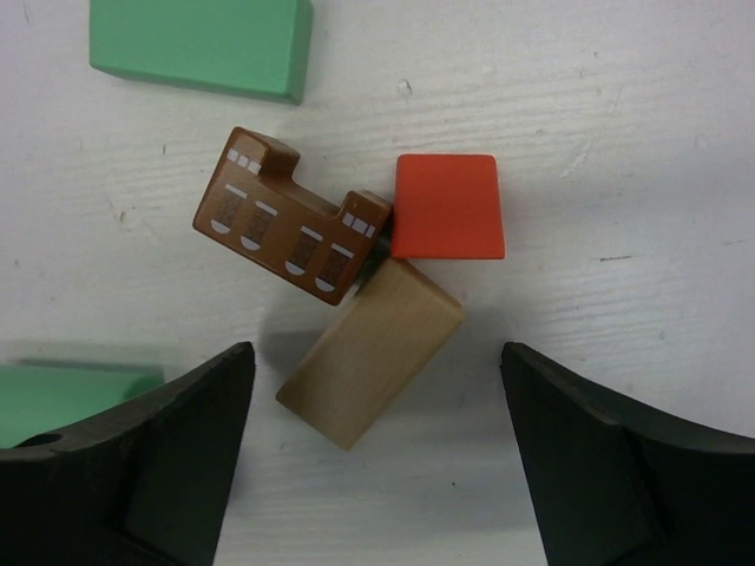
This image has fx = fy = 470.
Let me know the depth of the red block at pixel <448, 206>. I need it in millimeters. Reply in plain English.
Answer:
Measured from the camera, the red block at pixel <448, 206> is 125 millimeters away.
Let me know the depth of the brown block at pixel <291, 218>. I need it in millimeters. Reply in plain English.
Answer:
Measured from the camera, the brown block at pixel <291, 218> is 117 millimeters away.
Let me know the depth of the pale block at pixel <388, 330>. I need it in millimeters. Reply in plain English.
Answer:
Measured from the camera, the pale block at pixel <388, 330> is 137 millimeters away.
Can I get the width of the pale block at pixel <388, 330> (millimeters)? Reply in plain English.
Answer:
A gripper closing on the pale block at pixel <388, 330> needs an opening of about 29 millimeters.
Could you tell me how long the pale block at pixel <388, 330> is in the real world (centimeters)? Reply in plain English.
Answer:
End to end, the pale block at pixel <388, 330> spans about 5.9 centimeters.
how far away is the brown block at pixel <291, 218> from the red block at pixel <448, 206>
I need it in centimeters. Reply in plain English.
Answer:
The Euclidean distance from the red block at pixel <448, 206> to the brown block at pixel <291, 218> measures 4.2 centimeters.
